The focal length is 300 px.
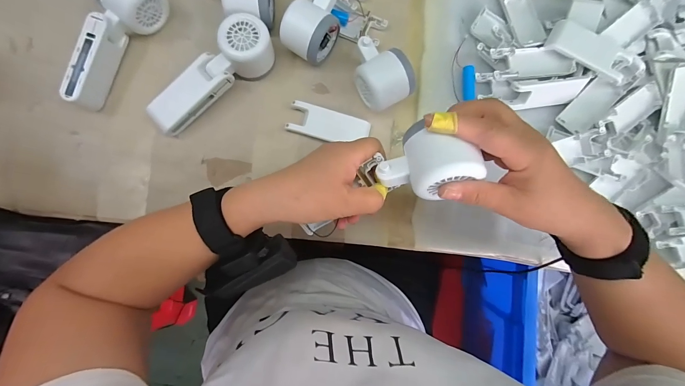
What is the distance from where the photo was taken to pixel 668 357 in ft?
0.86

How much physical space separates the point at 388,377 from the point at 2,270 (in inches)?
23.51

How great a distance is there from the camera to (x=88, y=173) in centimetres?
36.0

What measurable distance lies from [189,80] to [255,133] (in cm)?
9.1

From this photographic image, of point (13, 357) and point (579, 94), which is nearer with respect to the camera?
point (13, 357)

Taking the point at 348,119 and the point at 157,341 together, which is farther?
the point at 157,341

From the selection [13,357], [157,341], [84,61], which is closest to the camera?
[13,357]

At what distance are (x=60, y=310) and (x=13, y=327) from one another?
1.15 inches

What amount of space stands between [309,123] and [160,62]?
0.20 metres

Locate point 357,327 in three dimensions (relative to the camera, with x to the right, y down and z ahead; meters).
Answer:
(0.013, 0.122, 0.276)

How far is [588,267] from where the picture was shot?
260mm

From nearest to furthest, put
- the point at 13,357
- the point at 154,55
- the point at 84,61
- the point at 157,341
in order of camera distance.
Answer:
the point at 13,357
the point at 84,61
the point at 154,55
the point at 157,341

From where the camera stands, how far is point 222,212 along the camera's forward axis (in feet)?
0.79

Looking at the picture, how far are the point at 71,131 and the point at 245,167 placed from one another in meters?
0.20

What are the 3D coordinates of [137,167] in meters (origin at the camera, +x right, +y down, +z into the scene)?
(-0.247, -0.030, 0.367)

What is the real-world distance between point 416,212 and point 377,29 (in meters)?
0.24

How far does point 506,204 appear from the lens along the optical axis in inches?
9.19

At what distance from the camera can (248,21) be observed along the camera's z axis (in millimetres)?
341

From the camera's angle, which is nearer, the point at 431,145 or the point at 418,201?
the point at 431,145

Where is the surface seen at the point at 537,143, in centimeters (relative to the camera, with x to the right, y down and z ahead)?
(13.7, -3.5, 21.4)

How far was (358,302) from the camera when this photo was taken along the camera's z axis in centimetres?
42.3

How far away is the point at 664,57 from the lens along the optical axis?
0.38m

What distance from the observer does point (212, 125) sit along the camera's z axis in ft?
1.25
